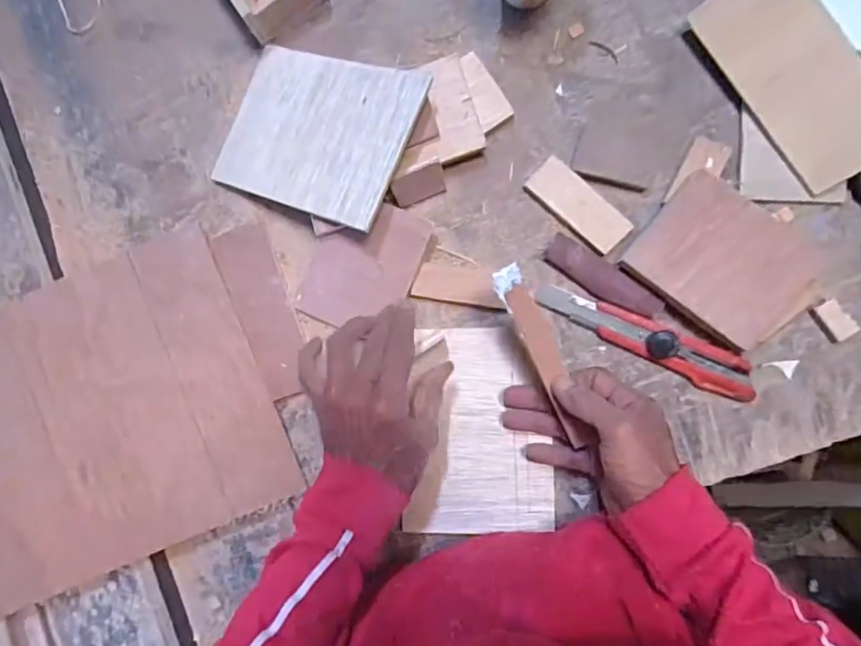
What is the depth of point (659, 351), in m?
0.429
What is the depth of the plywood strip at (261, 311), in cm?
49.2
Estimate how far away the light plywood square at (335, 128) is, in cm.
46.1
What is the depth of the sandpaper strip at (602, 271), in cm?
43.8
